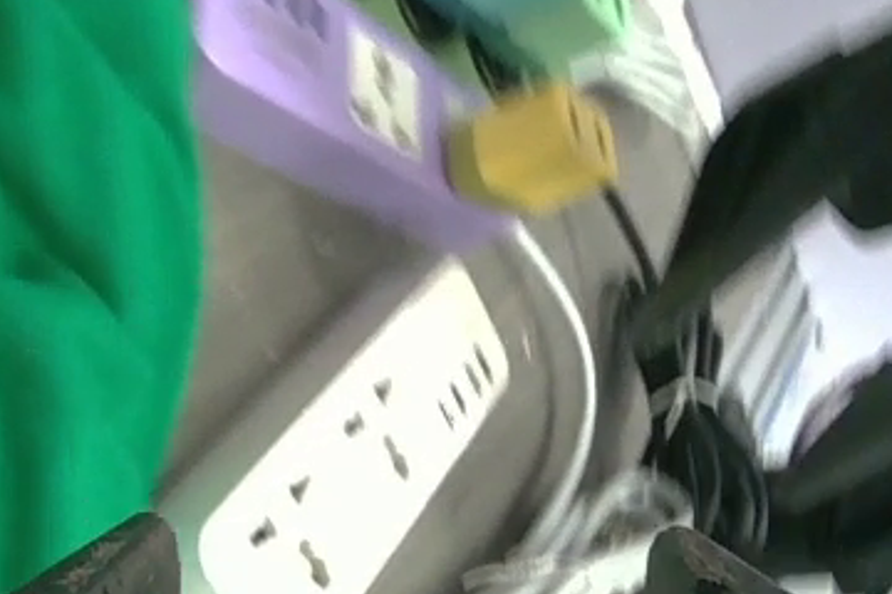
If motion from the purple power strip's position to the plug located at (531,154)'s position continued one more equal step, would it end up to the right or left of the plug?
right
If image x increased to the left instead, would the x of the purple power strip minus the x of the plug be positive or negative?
positive
